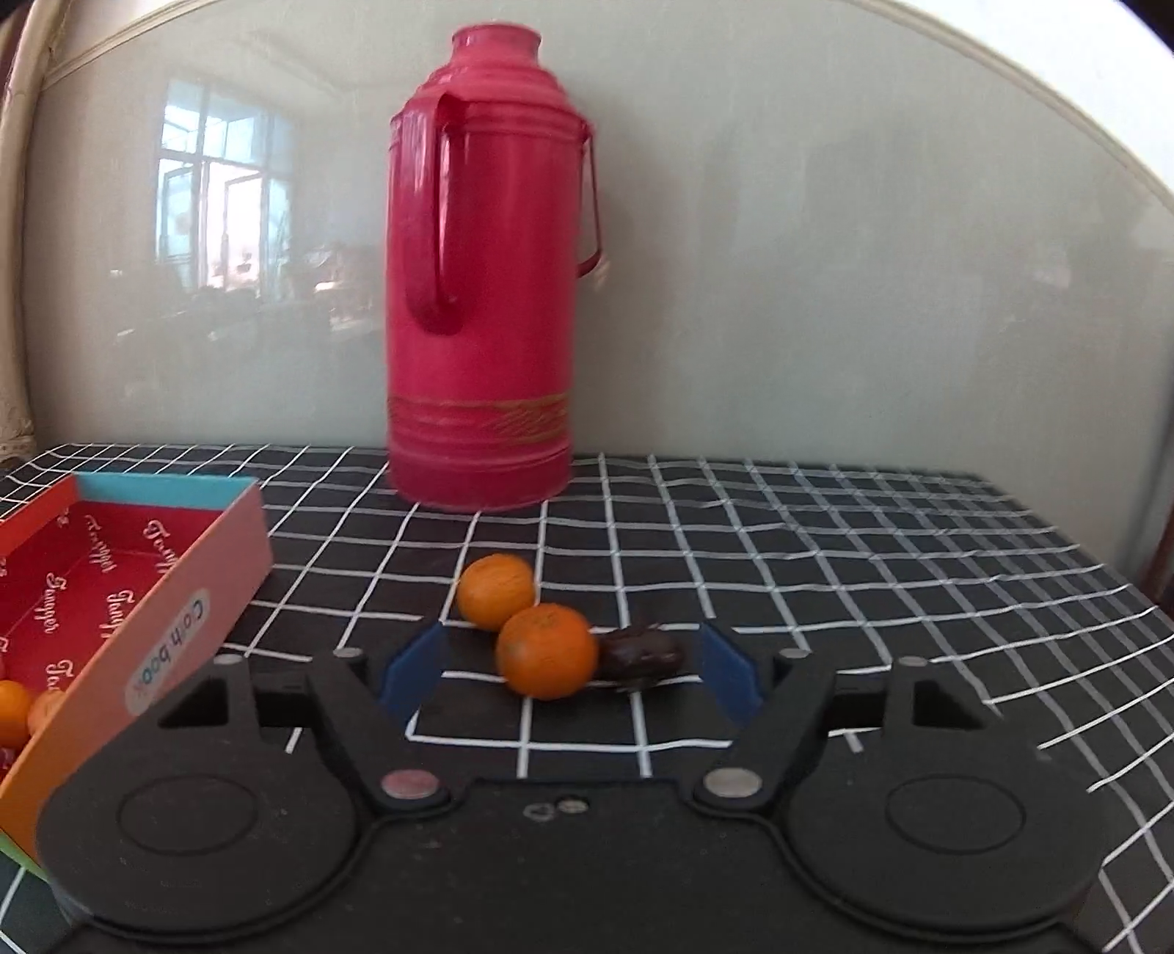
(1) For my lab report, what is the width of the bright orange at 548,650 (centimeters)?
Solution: ~3.9 cm
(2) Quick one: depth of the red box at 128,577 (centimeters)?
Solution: ~24.6 cm
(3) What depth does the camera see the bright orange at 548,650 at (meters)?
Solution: ~0.203 m
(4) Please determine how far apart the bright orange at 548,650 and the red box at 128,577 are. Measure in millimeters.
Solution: ~263 mm
